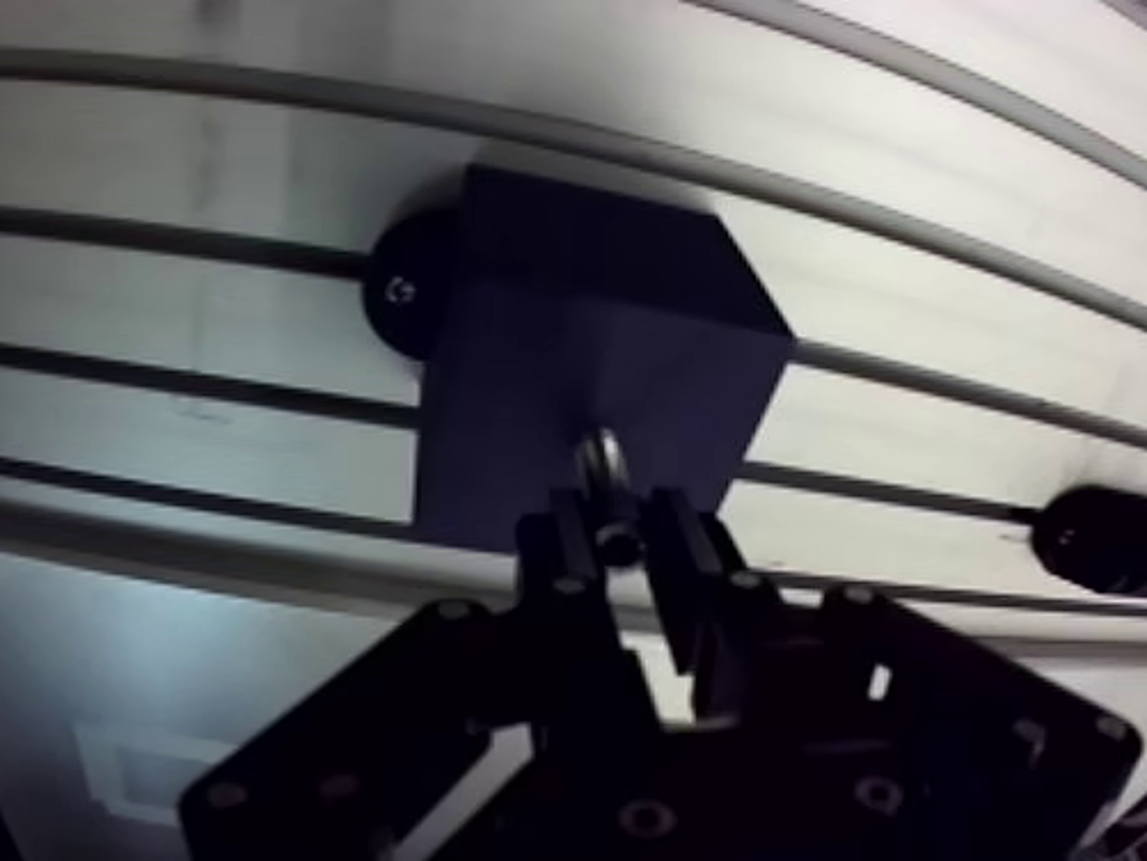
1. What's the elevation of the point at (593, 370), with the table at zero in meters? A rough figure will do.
0.07
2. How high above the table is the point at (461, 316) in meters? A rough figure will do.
0.07
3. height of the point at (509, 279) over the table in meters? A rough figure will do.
0.07
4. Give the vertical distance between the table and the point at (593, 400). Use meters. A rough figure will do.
0.07
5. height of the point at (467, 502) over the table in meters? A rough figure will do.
0.07
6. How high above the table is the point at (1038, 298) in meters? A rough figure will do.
0.00
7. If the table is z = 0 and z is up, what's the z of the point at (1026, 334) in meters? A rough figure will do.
0.00
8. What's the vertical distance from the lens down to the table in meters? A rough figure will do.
0.23
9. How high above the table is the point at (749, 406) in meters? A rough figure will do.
0.07
